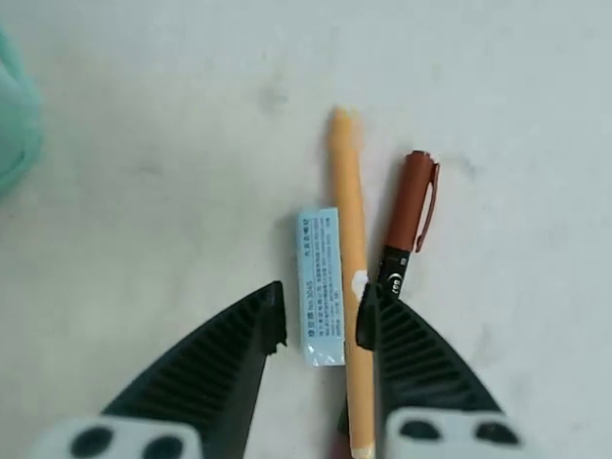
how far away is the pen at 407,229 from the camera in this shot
Its depth is about 18.7 centimetres.
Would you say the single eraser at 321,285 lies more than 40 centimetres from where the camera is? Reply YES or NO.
NO
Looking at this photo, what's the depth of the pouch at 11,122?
Maybe 18.1 centimetres.
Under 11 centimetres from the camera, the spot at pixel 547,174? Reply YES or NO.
NO
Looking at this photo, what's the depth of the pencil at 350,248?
Maybe 18.3 centimetres.
